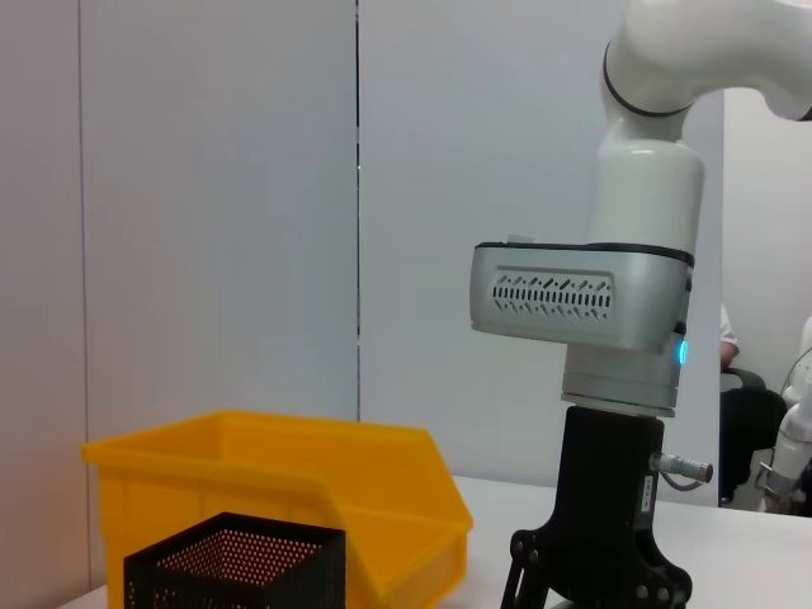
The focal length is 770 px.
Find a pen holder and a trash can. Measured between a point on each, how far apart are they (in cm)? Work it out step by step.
Pen holder: at (235, 565), depth ≈ 38.8 cm
Trash can: at (278, 495), depth ≈ 43.6 cm
Offset in the image plane ≈ 2.7 cm
Depth offset = 43.6 - 38.8 = 4.8 cm
Straight-line distance = sqrt(offset in the image plane^2 + depth offset^2) = sqrt(2.7^2 + 4.8^2) = 5.5 cm
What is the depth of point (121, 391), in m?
0.611
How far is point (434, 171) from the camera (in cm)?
89.5
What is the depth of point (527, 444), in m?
0.867
